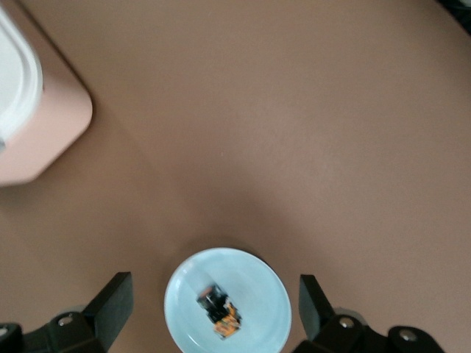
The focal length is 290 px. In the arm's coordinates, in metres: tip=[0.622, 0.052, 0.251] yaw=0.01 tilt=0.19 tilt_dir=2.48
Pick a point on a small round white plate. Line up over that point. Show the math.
Small round white plate: at (255, 290)
Where the gripper would land: (253, 217)
Error right in the picture ≈ 0.001 m
Error up in the picture ≈ -0.107 m
Picture right, in the arm's axes = (cos(yaw), sin(yaw)) = (cos(0.01), sin(0.01)) = (1.000, 0.010)
Picture up, in the arm's axes = (-sin(yaw), cos(yaw)) = (-0.010, 1.000)
Move = error right × picture right + error up × picture up = 0.001 × (1.000, 0.010) + (-0.107) × (-0.010, 1.000) = (0.002, -0.107) m
Target = tip + move = (0.622, 0.052) + (0.002, -0.107) = (0.624, -0.055) m
Distance to move = √(0.002² + (-0.107)²) = 0.107 m
Lined up before the move (within 0.02 m)? 0.107 ≥ 0.02, so no
